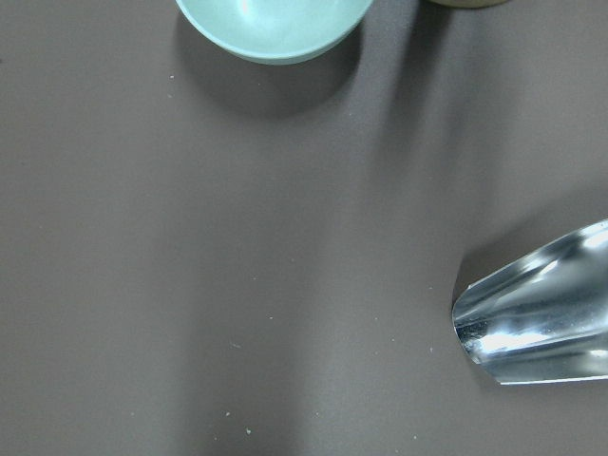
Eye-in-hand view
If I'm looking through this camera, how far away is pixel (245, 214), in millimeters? 317 mm.
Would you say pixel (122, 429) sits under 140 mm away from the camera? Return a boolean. False
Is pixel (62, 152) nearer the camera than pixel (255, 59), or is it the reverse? Pixel (255, 59).
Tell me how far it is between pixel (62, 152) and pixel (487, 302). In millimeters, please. 322 mm.
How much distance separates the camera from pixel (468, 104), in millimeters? 307 mm.
